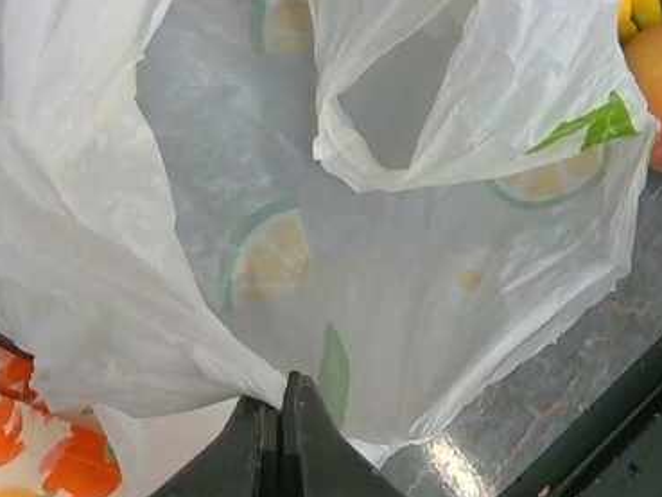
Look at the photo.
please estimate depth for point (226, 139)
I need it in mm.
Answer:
About 382 millimeters from the camera.
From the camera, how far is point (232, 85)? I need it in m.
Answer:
Point (232, 85) sits about 0.386 meters away.
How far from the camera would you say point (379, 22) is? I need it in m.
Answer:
Point (379, 22) sits about 0.325 meters away.
